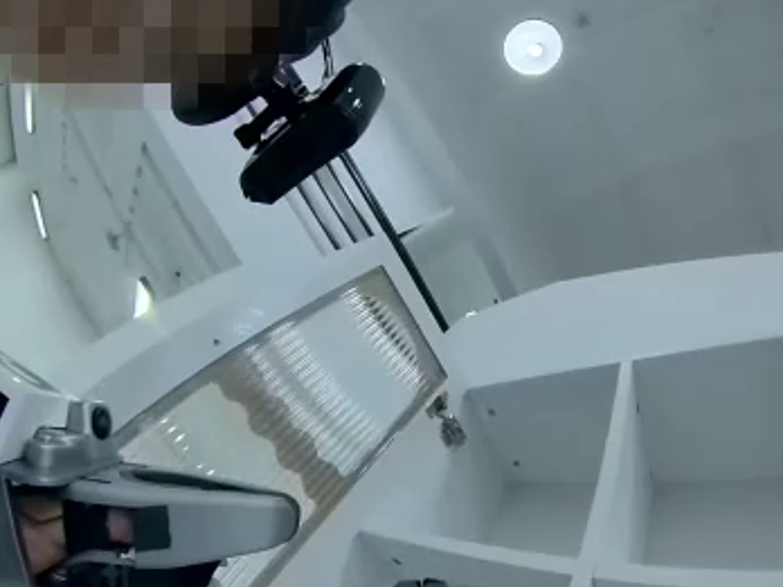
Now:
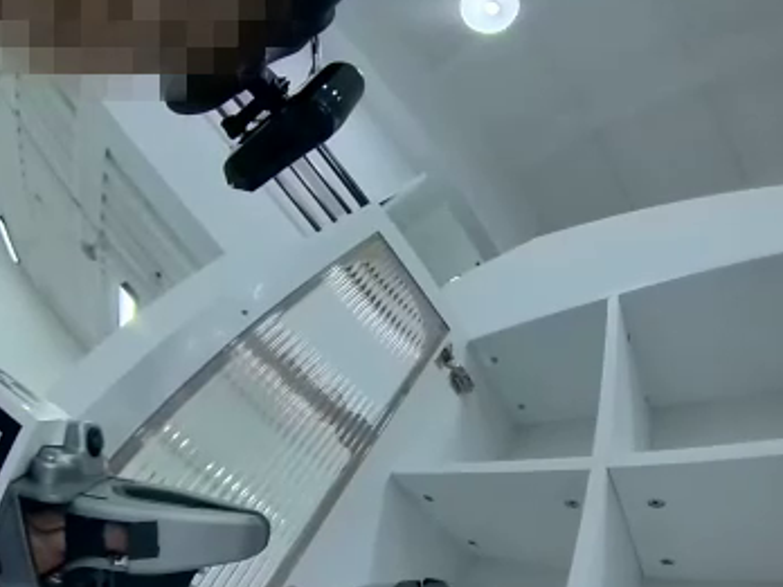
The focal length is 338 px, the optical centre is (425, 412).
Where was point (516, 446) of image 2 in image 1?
[506, 506]
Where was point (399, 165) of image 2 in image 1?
[428, 196]
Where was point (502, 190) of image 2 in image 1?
[527, 232]
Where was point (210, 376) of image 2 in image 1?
[170, 406]
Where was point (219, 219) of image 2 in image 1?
[237, 229]
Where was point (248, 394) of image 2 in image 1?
[209, 430]
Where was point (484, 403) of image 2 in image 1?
[477, 458]
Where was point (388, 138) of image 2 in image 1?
[421, 169]
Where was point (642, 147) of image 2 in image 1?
[668, 202]
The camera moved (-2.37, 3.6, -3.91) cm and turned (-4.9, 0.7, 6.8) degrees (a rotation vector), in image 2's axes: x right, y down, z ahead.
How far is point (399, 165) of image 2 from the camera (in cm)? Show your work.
Same point in image 1: (428, 196)
Lens distortion: too large to triangulate
Estimated depth ~ 299.0 cm
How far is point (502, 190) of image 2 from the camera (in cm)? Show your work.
Same point in image 1: (527, 232)
Lens distortion: too large to triangulate
Estimated depth ~ 354.4 cm
